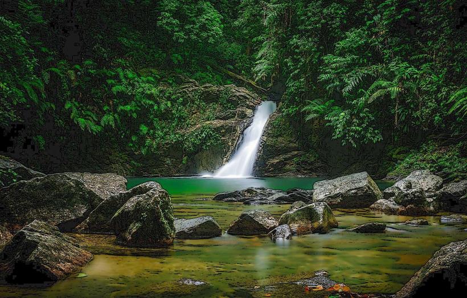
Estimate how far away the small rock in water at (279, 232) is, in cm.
469.1
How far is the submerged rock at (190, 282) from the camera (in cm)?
285.7
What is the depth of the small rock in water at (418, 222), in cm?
563.3
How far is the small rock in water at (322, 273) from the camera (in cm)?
311.0
